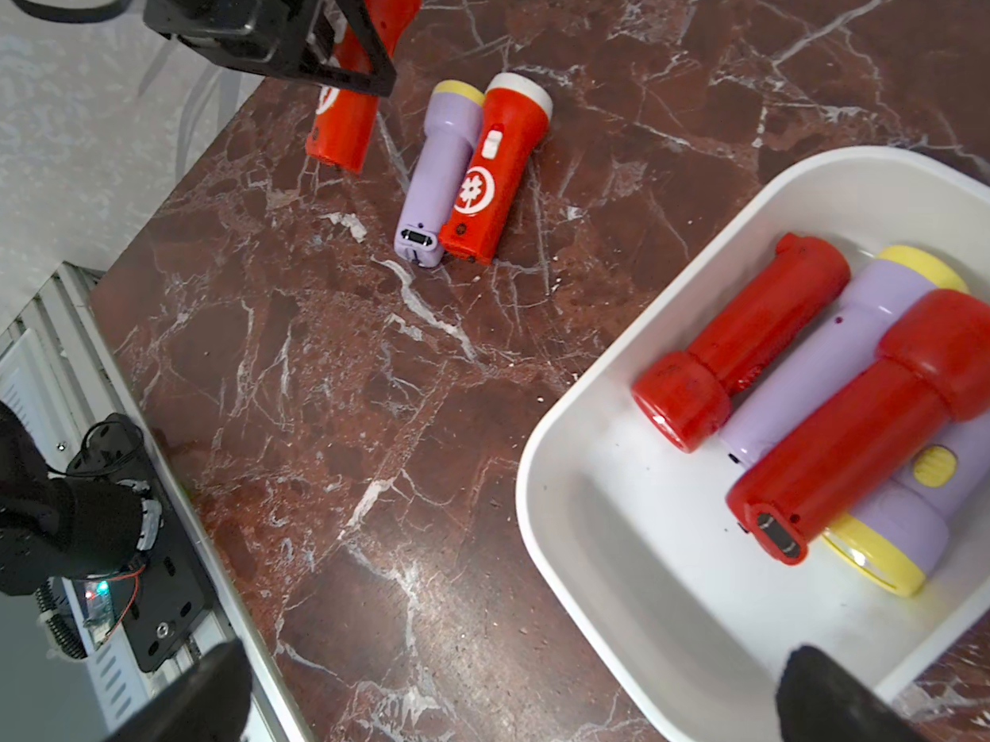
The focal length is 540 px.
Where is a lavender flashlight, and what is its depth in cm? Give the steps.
Pixel: (442, 163)
Endpoints: (417, 263), (464, 82)
Span in pixels = sqrt((464 - 417)^2 + (263 - 82)^2) = 187 px
Real span ≈ 12.4 cm
Distance from the camera = focal length * real span / span in pixels = 540 * 12.4 / 187 = 35.8 cm
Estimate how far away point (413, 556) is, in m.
0.341
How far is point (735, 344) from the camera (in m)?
0.269
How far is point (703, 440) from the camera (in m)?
0.269
